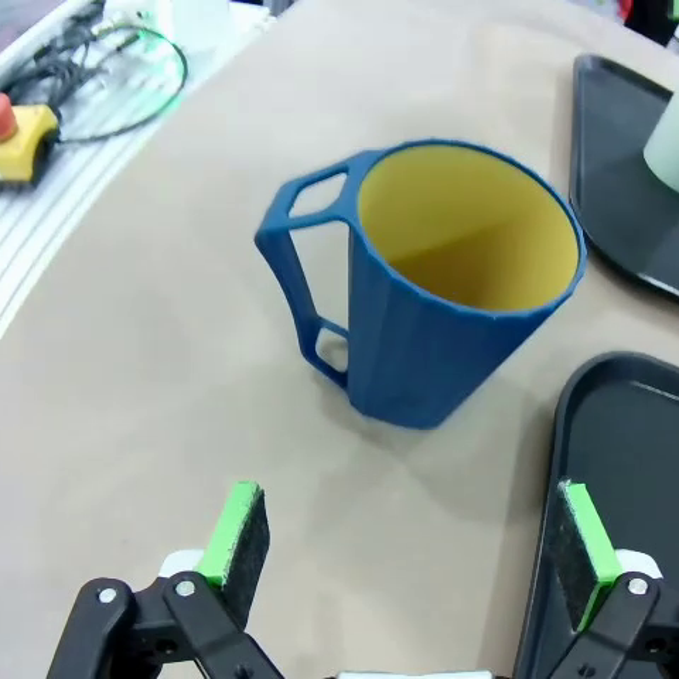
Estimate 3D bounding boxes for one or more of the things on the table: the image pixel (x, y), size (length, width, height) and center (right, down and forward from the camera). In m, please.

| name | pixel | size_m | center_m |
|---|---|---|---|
| blue mug | [460, 252] | [0.096, 0.077, 0.120] | [0.029, -0.016, 0.207] |

